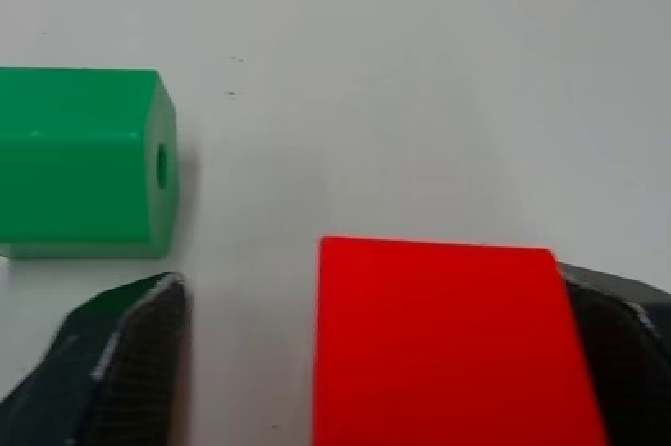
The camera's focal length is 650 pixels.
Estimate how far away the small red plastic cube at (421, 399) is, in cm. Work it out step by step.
Physical size ≈ 3.1 cm
Edge pixels: (312, 394), (599, 408)
Apparent size = sqrt((599 - 312)^2 + (408 - 394)^2) = 287 px
Distance = focal length * physical size / apparent size = 650 * 3.1 / 287 = 7.0 cm
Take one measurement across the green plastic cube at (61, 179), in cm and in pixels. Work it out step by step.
Physical size ≈ 3.1 cm
Edge pixels: (61, 68), (61, 258)
Apparent size = 258 - 68 = 190 px
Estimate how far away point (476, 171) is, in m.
0.13
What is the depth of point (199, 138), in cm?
13.6
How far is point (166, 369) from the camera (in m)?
0.09
